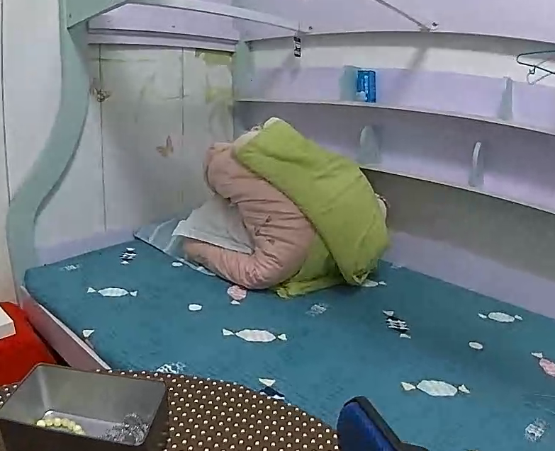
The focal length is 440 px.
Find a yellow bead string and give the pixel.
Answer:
(59, 424)

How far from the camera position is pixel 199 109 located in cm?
195.5

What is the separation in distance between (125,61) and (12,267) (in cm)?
93.8

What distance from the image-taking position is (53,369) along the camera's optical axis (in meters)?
0.380

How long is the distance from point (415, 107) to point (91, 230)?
1329 millimetres

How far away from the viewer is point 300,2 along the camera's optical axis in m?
1.792

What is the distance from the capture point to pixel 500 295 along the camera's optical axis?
147.6 cm

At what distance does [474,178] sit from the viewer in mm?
1409

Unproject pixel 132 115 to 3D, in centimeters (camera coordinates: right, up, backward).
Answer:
(-57.2, 46.4, -168.4)

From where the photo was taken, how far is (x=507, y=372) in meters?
1.023

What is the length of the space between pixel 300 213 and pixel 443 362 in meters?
0.626

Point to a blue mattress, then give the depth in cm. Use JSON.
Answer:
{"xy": [374, 341], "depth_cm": 116.4}

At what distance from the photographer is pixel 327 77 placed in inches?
71.19

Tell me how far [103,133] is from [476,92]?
1.423 m

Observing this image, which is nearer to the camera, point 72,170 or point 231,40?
point 72,170

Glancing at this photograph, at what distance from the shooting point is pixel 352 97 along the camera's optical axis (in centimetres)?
167.9

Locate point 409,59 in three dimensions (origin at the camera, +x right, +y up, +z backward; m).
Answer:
(0.546, 0.648, -1.584)

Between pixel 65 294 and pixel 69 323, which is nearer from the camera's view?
pixel 69 323
